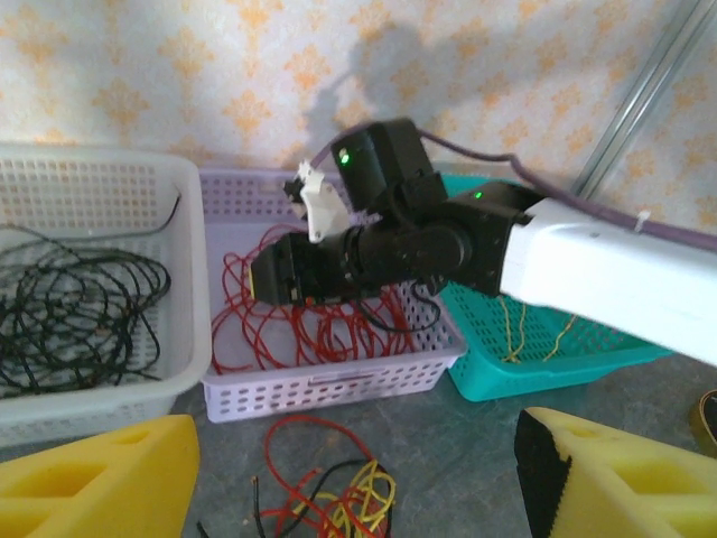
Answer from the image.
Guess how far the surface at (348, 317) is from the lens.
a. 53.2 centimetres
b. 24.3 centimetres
a
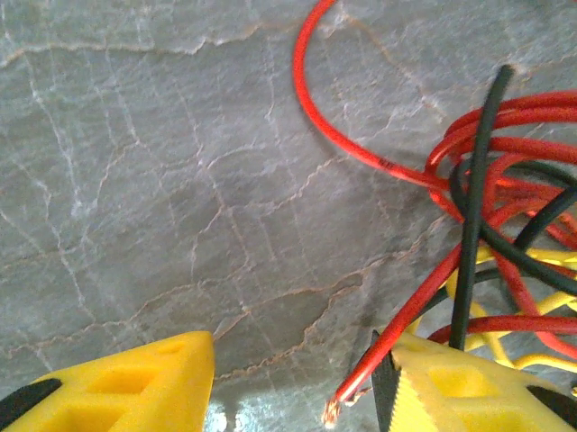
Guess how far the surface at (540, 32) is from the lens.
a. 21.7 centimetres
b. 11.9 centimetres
b
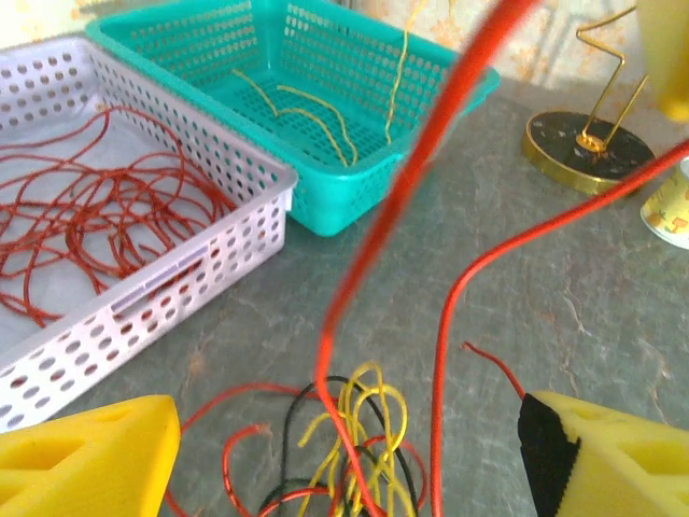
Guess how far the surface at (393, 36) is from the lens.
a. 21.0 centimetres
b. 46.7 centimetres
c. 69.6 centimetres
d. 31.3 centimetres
b
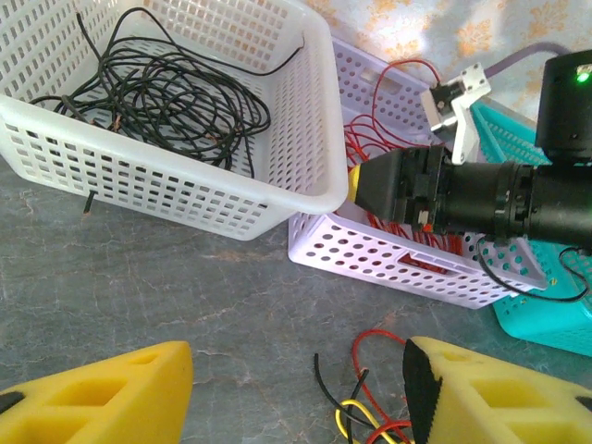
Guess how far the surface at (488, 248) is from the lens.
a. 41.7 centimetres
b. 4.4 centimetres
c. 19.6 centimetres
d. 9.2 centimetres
a
